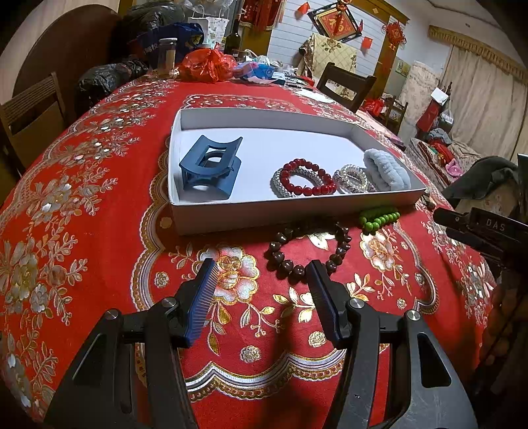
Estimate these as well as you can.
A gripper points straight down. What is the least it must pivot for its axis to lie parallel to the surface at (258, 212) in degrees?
5

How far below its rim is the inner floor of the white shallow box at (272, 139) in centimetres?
3.2

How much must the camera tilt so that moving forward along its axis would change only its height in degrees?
45

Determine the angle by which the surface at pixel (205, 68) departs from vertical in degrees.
41

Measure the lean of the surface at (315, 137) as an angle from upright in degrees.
89

